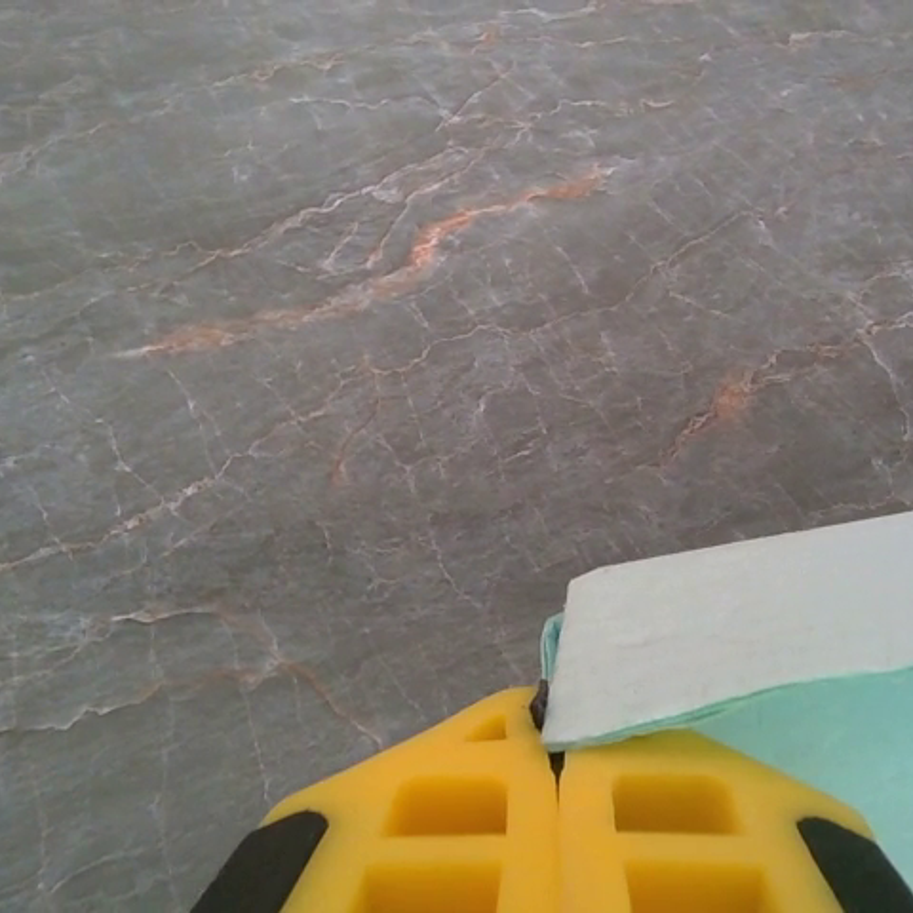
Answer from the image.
Is the paper box at pixel x=864, y=609 left or right of the robot hand?

right

how far is the paper box at pixel x=864, y=609 off the gripper line vertically in the hand cam
[mm] Number only. Positive means down.

-13

Distance from the jaw tips to the paper box at pixel x=864, y=609 along the approach axis, in mm? Number only.

9

